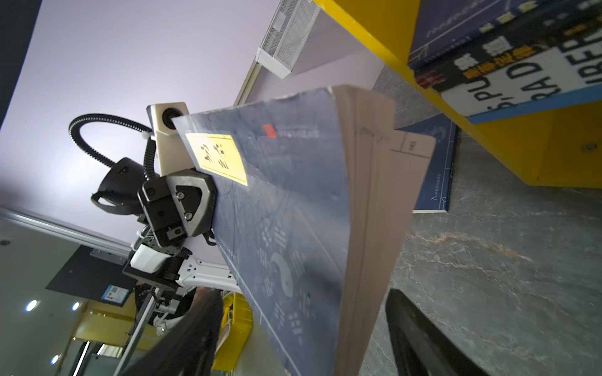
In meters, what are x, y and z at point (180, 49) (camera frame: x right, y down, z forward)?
(-0.382, -0.380, 0.650)

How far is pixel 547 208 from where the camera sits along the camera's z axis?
0.755ft

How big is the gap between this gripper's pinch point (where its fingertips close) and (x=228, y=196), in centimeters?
10.0

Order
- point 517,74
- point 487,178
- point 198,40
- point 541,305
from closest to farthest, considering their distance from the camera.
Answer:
point 517,74 → point 541,305 → point 487,178 → point 198,40

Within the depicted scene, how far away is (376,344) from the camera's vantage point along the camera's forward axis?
1.124 ft

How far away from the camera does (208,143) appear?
0.157 metres

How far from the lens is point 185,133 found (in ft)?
0.619

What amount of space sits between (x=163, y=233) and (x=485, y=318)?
36.7 cm

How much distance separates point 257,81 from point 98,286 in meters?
0.906

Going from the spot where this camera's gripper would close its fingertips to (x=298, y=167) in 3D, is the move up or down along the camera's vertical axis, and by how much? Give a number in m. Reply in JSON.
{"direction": "up", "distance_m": 0.056}

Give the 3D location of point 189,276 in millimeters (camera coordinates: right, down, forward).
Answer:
(-278, 217, 511)

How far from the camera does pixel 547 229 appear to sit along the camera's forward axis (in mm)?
224

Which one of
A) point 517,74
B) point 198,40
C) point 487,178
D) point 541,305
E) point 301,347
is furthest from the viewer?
point 198,40

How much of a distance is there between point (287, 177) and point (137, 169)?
28.3 cm

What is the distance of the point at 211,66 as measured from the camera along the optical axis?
678 mm

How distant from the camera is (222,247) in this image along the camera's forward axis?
8.30 inches

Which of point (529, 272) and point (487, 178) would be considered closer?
point (529, 272)

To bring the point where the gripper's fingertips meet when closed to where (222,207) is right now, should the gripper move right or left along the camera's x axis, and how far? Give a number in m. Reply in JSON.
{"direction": "left", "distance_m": 0.070}

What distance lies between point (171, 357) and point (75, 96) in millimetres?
885

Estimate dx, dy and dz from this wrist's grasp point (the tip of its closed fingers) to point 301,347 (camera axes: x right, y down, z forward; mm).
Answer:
(0, 28, 12)

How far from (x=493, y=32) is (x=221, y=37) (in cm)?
74.7

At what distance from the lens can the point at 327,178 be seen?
7.2 centimetres

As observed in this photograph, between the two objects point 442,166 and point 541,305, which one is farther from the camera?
point 442,166

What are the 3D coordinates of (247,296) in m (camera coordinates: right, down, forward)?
(-0.044, 0.084, 0.163)

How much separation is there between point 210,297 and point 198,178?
125mm

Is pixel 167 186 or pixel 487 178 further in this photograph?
pixel 487 178

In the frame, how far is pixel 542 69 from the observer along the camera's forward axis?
12.9 cm
